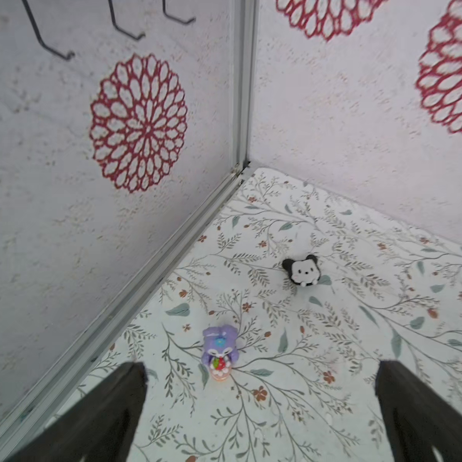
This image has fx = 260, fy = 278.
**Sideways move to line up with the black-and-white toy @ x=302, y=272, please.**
5.4 cm right or so.

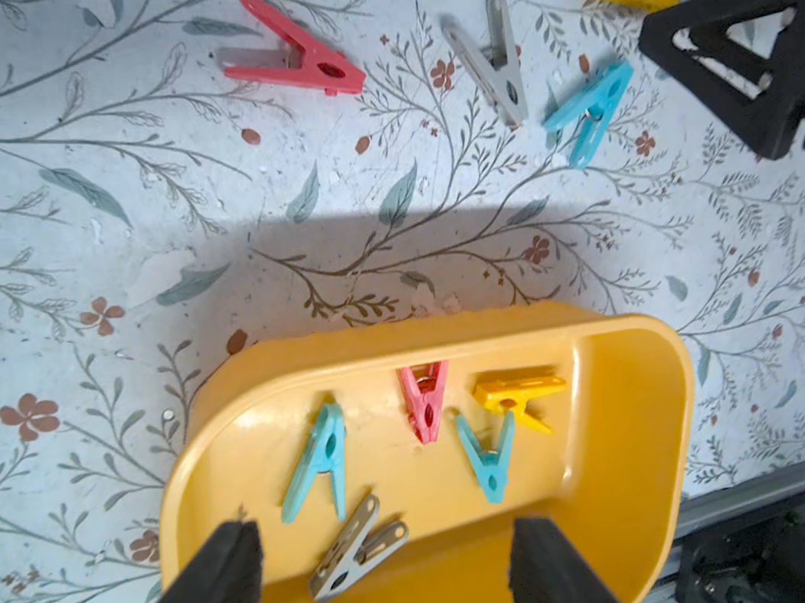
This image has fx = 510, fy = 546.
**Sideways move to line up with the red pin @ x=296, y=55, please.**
4.2 cm left or so.

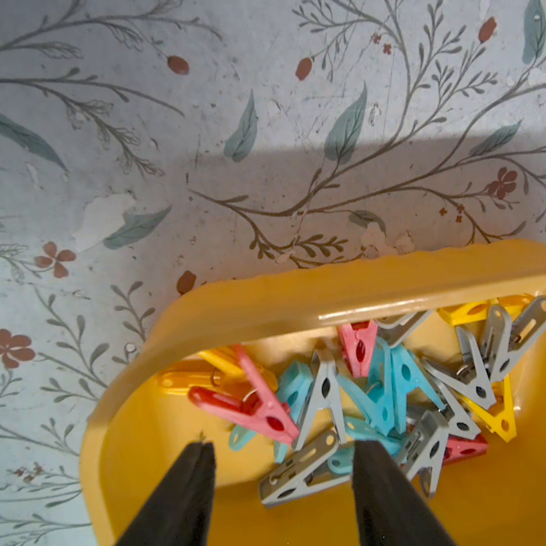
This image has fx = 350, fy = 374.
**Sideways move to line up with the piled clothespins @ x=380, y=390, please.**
4.7 cm right or so.

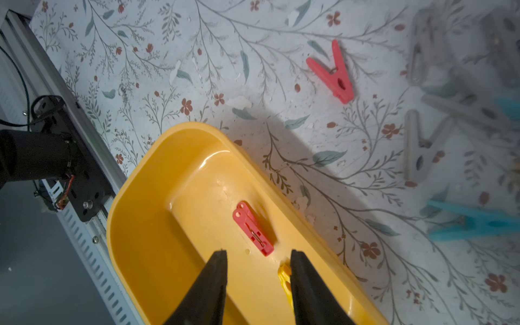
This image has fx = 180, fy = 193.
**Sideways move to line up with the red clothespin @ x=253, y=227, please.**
0.6 cm left or so.

